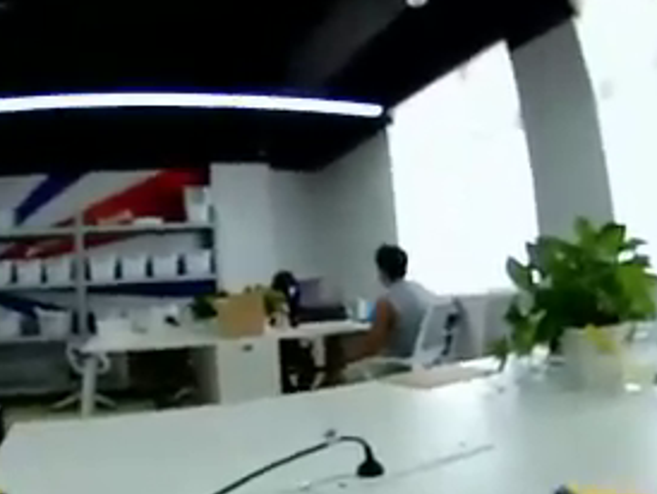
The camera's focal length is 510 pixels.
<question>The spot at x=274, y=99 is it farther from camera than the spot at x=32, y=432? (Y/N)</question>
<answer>Y</answer>
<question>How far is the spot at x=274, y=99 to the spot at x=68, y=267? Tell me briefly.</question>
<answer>My estimate is 8.8 ft.</answer>
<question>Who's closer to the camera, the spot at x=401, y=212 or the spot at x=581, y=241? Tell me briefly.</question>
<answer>The spot at x=581, y=241 is the nearer one.</answer>
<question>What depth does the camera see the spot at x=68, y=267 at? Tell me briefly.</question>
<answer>15.1 ft.</answer>
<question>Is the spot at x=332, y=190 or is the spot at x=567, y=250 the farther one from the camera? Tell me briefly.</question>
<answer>That's the spot at x=332, y=190.</answer>
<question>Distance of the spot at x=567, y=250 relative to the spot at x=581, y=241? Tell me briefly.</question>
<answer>Estimated: 0.2 ft.</answer>
